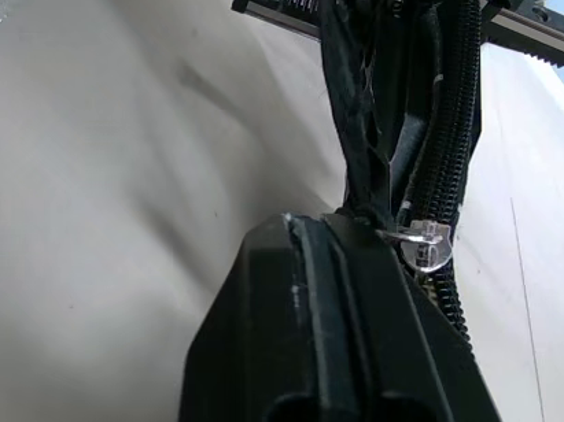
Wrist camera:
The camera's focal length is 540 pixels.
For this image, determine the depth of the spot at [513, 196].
Approximately 47.0 centimetres
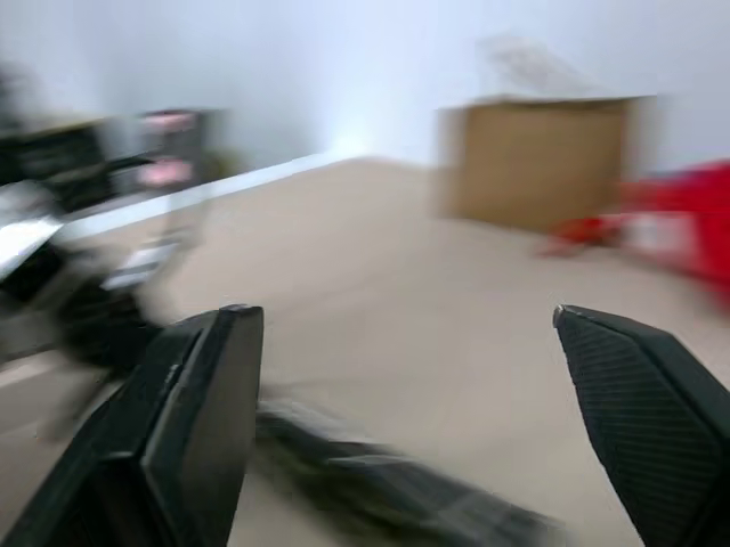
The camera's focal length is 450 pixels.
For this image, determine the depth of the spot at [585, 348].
Approximately 8.8 centimetres
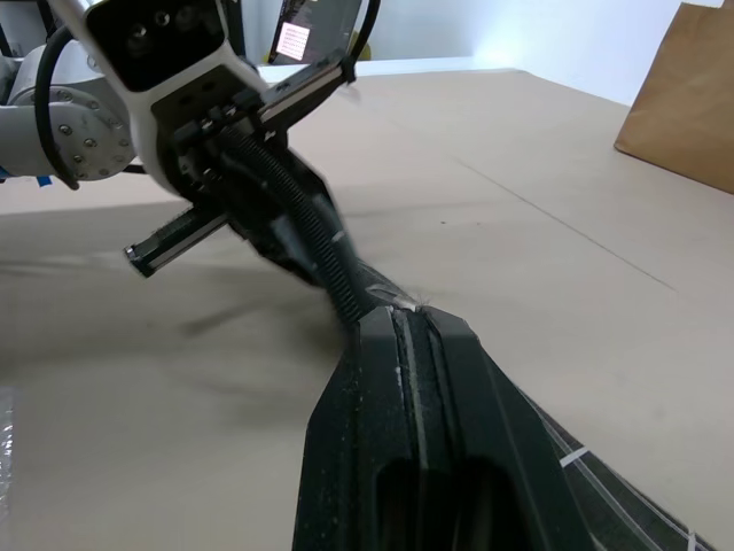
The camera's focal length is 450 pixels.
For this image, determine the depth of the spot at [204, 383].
Approximately 20.1 centimetres
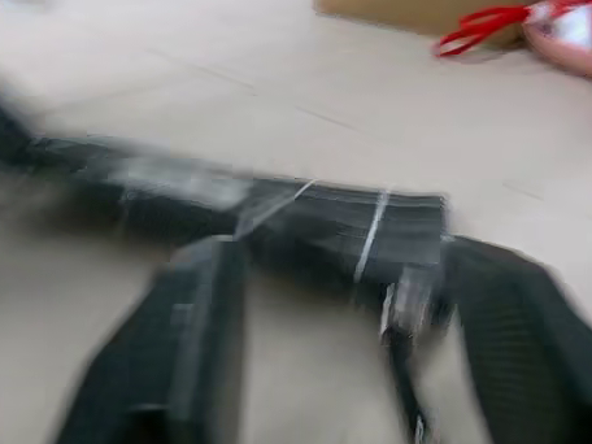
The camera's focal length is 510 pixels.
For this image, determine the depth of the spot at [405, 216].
Approximately 19.9 centimetres
